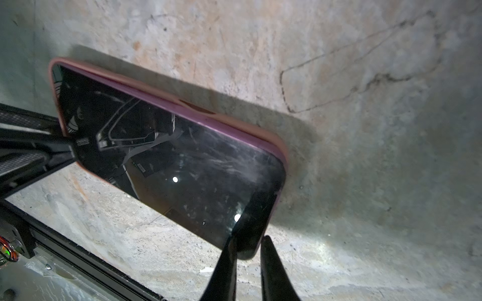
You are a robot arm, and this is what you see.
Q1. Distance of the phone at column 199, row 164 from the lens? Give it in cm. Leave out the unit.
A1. 8.2

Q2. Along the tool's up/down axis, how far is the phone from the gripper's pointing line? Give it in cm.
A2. 4.4 up

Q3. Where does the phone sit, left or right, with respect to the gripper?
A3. left

